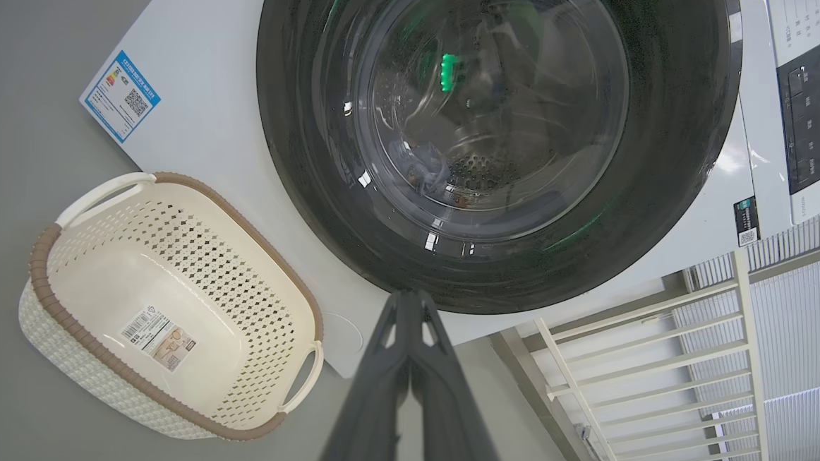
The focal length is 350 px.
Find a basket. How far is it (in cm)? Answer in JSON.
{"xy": [170, 310], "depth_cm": 44.0}
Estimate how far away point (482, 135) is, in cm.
40.1
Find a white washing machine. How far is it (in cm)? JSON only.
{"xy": [502, 151], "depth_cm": 40.4}
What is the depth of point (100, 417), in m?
0.340
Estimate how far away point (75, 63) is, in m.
0.448
